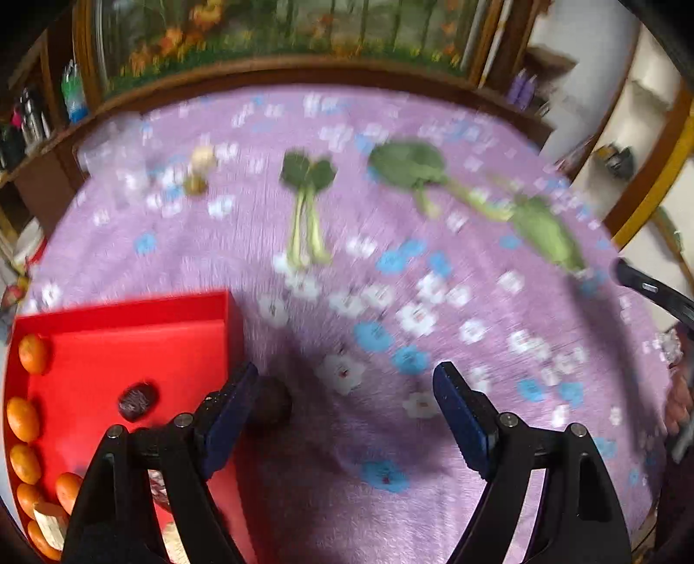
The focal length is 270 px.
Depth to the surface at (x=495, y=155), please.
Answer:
14.5 in
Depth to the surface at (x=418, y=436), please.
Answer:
5.2 in
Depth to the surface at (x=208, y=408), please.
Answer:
3.0 in
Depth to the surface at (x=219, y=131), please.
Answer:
11.5 in
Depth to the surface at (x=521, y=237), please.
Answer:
9.8 in
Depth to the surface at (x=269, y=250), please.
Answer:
7.5 in
